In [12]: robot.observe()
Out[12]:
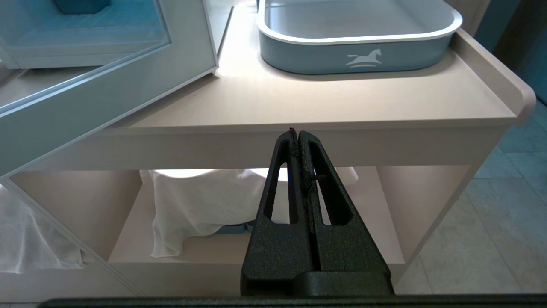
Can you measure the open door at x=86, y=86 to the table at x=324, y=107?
Roughly 31.0 centimetres.
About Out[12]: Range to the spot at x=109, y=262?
Roughly 77.6 centimetres.
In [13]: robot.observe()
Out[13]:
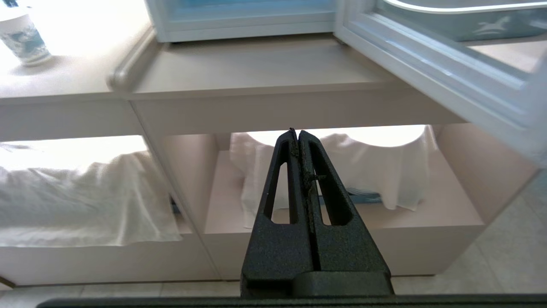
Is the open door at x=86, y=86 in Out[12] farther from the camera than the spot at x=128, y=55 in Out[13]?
No.
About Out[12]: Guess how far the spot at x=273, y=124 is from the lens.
Roughly 38.2 centimetres.
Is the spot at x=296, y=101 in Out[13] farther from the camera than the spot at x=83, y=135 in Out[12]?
Yes.
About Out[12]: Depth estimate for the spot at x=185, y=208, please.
Roughly 71.6 centimetres.
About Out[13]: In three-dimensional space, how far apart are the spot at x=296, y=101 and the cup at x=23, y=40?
Roughly 51.0 centimetres.
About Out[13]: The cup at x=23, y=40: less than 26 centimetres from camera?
No.
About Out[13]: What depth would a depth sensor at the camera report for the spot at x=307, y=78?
Roughly 45.9 centimetres.
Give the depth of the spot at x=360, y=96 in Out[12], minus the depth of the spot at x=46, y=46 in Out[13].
-13.1 centimetres.
